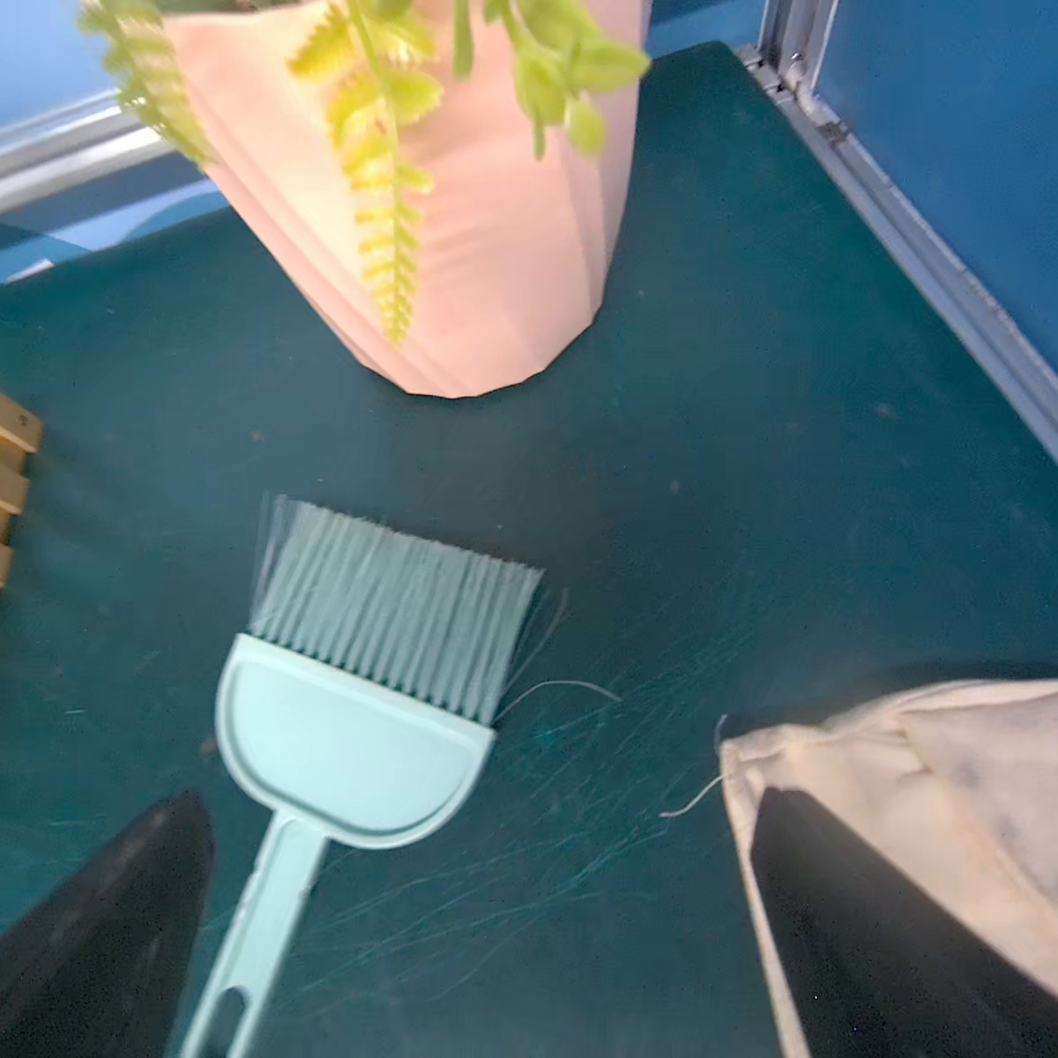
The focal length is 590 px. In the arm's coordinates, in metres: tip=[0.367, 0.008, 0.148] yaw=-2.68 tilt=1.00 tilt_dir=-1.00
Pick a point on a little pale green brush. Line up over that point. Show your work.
Little pale green brush: at (363, 677)
Going straight down, the gripper lands at: (548, 854)
Gap right in the image ≈ -0.074 m
Gap up in the image ≈ 0.062 m
Image right, in the arm's axes = (cos(yaw), sin(yaw)) = (cos(-2.68), sin(-2.68)) = (-0.895, -0.445)
Image up, in the arm's axes = (-sin(yaw), cos(yaw)) = (0.445, -0.895)
Move = gap right · image right + gap up · image up = -0.074 · (-0.895, -0.445) + 0.062 · (0.445, -0.895) = (0.094, -0.023) m
New position = tip + move = (0.367, 0.008) + (0.094, -0.023) = (0.461, -0.015) m
Length of the move = √(0.094² + (-0.023)²) = 0.097 m
Already lined up (within 0.02 m)? 0.097 ≥ 0.02, so no
